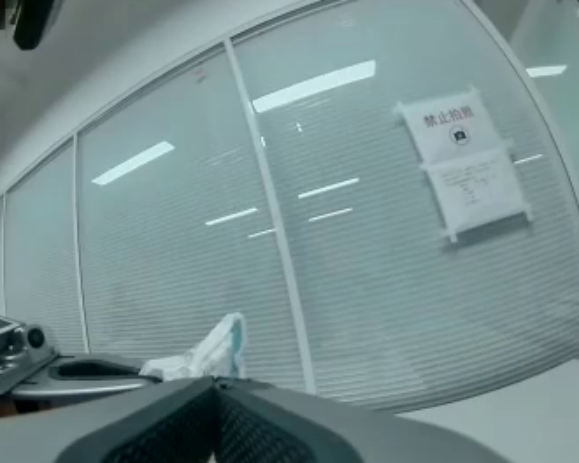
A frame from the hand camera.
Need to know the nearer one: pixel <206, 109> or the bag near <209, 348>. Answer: The bag near <209, 348>, I think.
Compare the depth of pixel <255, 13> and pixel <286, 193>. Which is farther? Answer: It would be pixel <255, 13>.
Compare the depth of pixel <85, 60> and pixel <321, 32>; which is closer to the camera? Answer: Pixel <321, 32> is the nearer one.
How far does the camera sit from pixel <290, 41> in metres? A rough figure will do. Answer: 1.09 m, roughly.
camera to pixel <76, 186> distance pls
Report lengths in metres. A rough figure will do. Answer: Close to 1.20 m.
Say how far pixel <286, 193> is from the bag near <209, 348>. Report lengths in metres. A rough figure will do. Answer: About 0.84 m, straight-line.
